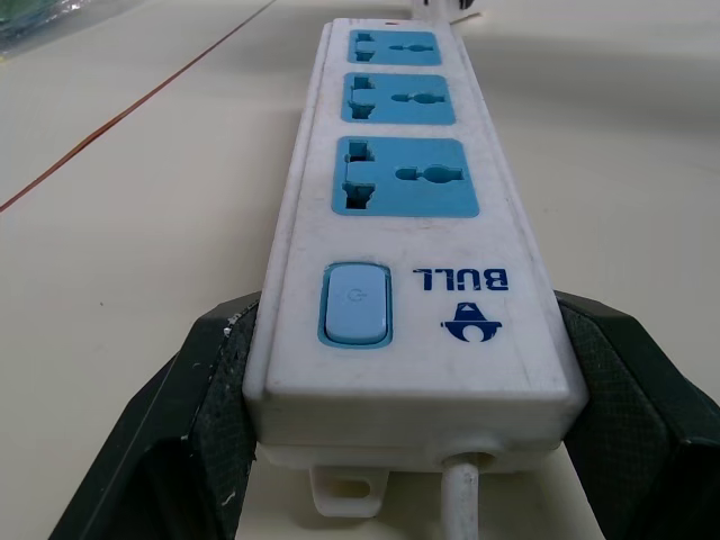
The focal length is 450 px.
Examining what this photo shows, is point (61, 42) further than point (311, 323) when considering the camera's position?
Yes

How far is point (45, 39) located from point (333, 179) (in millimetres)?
310

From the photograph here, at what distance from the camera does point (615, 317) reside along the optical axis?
0.241 ft

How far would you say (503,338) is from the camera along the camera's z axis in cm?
7.6

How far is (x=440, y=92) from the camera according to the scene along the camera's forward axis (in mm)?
141

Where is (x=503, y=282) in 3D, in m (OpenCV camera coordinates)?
(0.027, 0.002, 0.085)

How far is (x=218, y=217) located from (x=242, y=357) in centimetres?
9.1

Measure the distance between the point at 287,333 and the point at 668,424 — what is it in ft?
0.187

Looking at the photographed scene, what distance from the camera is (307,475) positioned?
0.299 feet

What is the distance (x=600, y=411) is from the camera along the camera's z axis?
6.9cm

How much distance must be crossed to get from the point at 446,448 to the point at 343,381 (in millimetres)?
23

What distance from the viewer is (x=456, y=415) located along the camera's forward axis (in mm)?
72

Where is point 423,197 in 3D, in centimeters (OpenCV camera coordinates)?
(1.5, -1.7, 10.3)

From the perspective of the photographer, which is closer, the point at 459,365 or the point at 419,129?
the point at 459,365

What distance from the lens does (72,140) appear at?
0.659ft

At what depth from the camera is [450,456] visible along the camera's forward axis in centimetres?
7.9

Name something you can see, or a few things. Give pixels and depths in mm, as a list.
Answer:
- power strip (410, 242): 92 mm

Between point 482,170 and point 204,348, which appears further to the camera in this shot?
point 482,170
